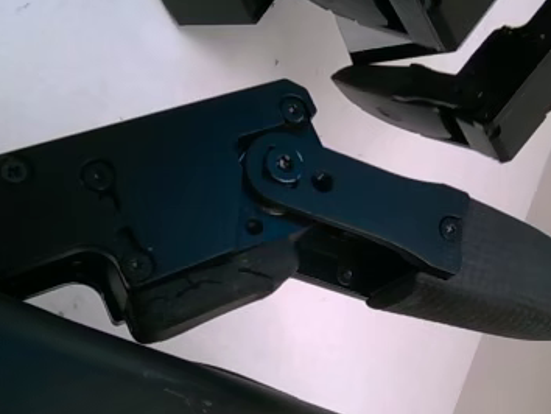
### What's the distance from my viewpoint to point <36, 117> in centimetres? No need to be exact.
20 cm

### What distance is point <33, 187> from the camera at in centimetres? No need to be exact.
8 cm

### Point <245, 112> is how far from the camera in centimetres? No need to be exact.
9 cm

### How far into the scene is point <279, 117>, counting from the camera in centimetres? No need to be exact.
9 cm

